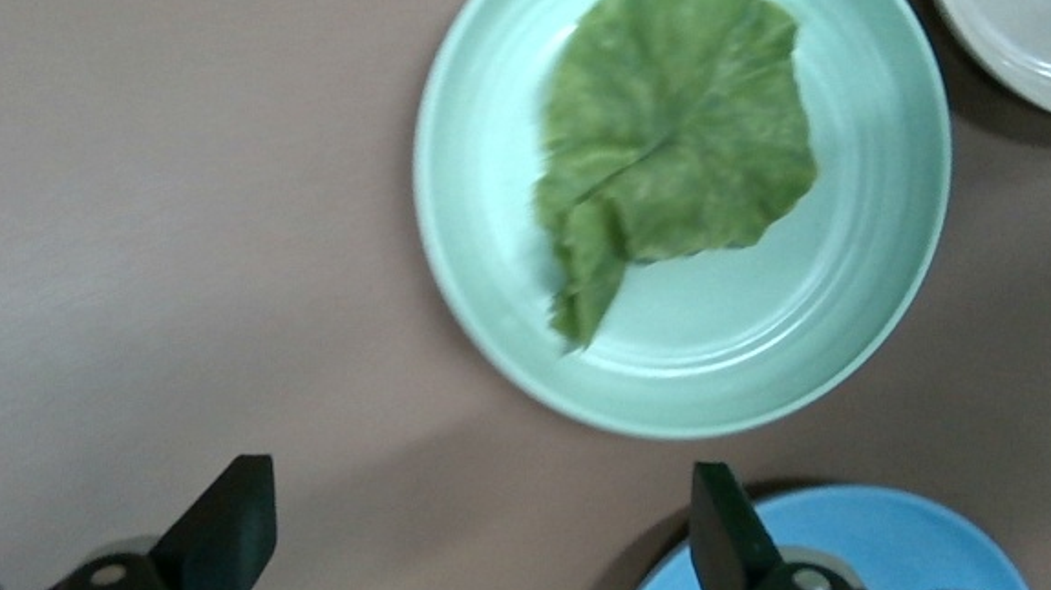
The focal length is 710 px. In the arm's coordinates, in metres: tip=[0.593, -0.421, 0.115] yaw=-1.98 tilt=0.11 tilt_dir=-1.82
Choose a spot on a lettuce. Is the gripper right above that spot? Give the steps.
Lettuce: at (671, 134)
Going straight down, the gripper lands at: (470, 365)
Error right in the image ≈ 0.078 m
Error up in the image ≈ 0.088 m
Image right, in the arm's axes = (cos(yaw), sin(yaw)) = (cos(-1.98), sin(-1.98)) = (-0.398, -0.917)
Image up, in the arm's axes = (-sin(yaw), cos(yaw)) = (0.917, -0.398)
Move = error right * image right + error up * image up = 0.078 * (-0.398, -0.917) + 0.088 * (0.917, -0.398) = (0.050, -0.107) m
Goal = tip + move = (0.593, -0.421) + (0.050, -0.107) = (0.643, -0.528) m
Distance to move = sqrt(0.050^2 + (-0.107)^2) = 0.118 m
Lined up (within 0.02 m)? 0.118 >= 0.02, so no
